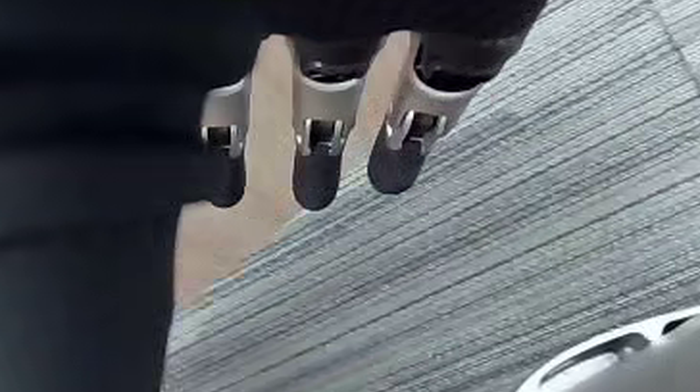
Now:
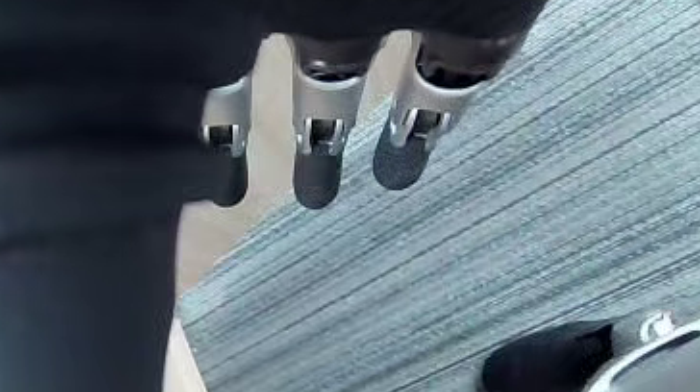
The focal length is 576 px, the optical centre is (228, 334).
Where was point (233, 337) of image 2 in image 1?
[207, 376]
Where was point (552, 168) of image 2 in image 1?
[538, 233]
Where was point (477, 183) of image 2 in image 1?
[462, 241]
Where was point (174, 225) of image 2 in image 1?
on the gripper
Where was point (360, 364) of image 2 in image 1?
out of view
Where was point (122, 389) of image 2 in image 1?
on the gripper
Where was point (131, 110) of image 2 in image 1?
on the gripper
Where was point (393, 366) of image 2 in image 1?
out of view
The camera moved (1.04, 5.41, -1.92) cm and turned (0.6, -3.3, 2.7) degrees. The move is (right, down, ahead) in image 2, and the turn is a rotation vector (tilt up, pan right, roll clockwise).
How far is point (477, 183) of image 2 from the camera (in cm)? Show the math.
Same point in image 1: (462, 241)
Lens distortion: small
With the camera's turn undone = (462, 241) rotated by (-0.6, 3.3, -2.7) degrees = (496, 233)
Parallax in y = 233 - 183 = 50 px
Pixels from centre = 233 - 334 = -101 px
Depth = (focal length * move down - pixels from centre * move ahead) / parallax = (576 * 5.41 - (-101) * (-1.92)) / 50 = (3116.16 - 193.92) / 50 = 2922.24 / 50 = 58.4 cm
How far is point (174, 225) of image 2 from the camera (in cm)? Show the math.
Same point in image 1: it moves with the camera, so can't triangulate
Estimated depth ≈ 6.1 cm
